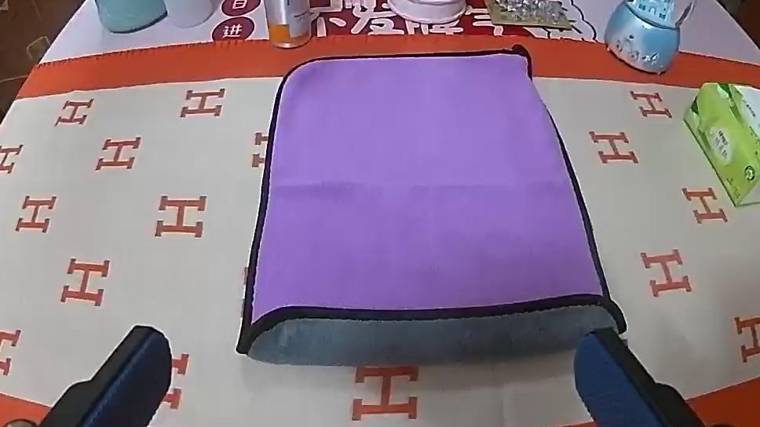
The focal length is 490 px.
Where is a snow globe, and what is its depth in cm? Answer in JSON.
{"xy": [650, 17], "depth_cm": 49.5}
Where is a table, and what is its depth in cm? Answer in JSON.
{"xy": [725, 315], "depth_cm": 34.8}
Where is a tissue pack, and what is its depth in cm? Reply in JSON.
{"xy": [744, 143], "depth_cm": 39.6}
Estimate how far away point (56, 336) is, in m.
0.342
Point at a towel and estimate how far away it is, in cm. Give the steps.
Position in the image: (418, 206)
Edge pixels: (257, 218), (583, 200)
Apparent size = √((583 − 257)² + (218 − 200)²) = 326 px
True size ≈ 29.6 cm
Depth = focal length × true size / apparent size = 490 × 29.6 / 326 = 44.5 cm
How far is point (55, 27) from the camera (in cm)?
95.0
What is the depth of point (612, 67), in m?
0.548
